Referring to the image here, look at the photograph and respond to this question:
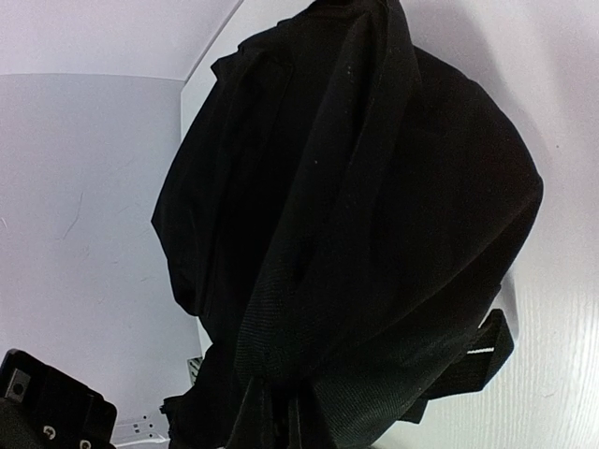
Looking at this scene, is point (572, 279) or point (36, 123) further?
point (36, 123)

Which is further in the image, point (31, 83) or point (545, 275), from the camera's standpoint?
point (31, 83)

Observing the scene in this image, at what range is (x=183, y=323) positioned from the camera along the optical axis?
745mm

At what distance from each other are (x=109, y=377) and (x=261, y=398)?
75.2 cm

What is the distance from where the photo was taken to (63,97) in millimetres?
621

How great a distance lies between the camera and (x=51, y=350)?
1.796 ft

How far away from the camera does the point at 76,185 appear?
2.078 feet

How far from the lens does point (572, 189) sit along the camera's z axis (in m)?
0.143

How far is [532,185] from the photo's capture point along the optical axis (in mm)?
143

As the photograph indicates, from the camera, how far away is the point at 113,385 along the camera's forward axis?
0.616 metres

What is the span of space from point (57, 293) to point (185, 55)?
2.089ft

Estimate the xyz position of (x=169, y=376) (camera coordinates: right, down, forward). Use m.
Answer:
(-0.304, 0.375, 0.700)

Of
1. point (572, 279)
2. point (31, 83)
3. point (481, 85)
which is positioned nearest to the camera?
point (572, 279)

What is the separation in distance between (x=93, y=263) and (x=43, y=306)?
16.0cm

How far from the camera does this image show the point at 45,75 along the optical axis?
0.590 m

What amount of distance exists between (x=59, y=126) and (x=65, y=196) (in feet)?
0.582

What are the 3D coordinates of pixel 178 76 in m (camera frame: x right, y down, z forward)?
(-0.313, -0.408, 0.782)
